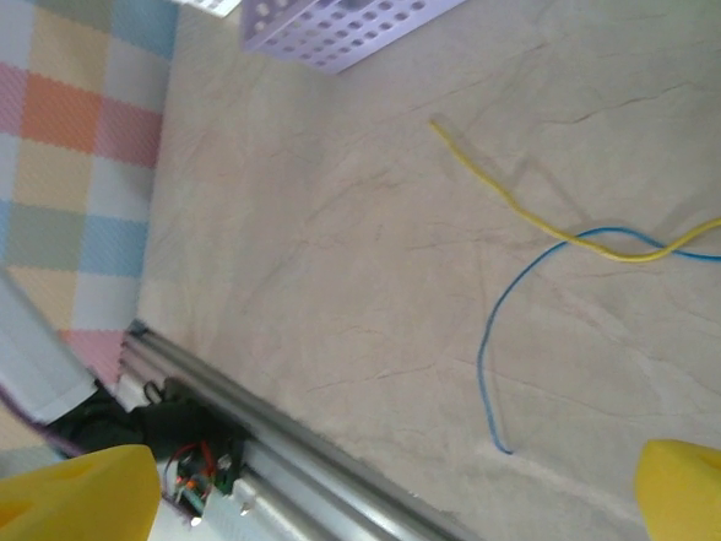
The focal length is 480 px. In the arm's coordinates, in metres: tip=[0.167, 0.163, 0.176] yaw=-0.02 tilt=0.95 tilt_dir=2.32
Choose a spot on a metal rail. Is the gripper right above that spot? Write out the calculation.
Metal rail: pixel (320, 445)
Spot straight below the gripper: (662, 409)
Gap right in the picture ≈ -0.249 m
Gap up in the picture ≈ -0.040 m
Picture right, in the arm's axes = (cos(yaw), sin(yaw)) = (cos(-0.02), sin(-0.02)) = (1.000, -0.020)
Picture up, in the arm's axes = (-sin(yaw), cos(yaw)) = (0.020, 1.000)
Move = gap right * picture right + gap up * picture up = -0.249 * (1.000, -0.020) + (-0.040) * (0.020, 1.000) = (-0.250, -0.035) m
Target = tip + move = (0.167, 0.163) + (-0.250, -0.035) = (-0.083, 0.128) m
Distance to move = sqrt((-0.250)^2 + (-0.035)^2) = 0.252 m
Lined up (within 0.02 m)? 0.252 >= 0.02, so no
